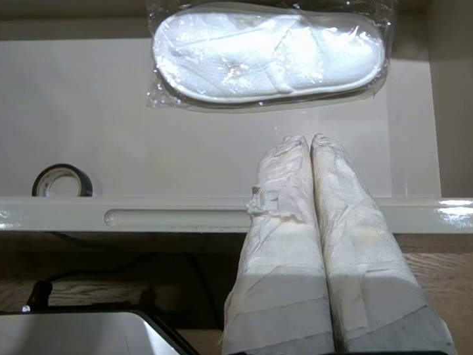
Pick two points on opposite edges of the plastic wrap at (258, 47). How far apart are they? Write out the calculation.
Physical span: about 28.5 cm
Edge pixels: (152, 50), (390, 45)
Span in the image = sqrt((390 - 152)^2 + (50 - 45)^2) = 238 px
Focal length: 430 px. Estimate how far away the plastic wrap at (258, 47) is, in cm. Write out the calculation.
Distance from the camera = focal length * physical span / span in the image = 430 * 28.5 / 238 = 51.5 cm
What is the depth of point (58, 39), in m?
0.547
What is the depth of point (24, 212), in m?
0.287
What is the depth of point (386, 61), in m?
0.519
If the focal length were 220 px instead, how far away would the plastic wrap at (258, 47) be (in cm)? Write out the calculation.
Distance from the camera = focal length * physical span / span in the image = 220 * 28.5 / 238 = 26.3 cm
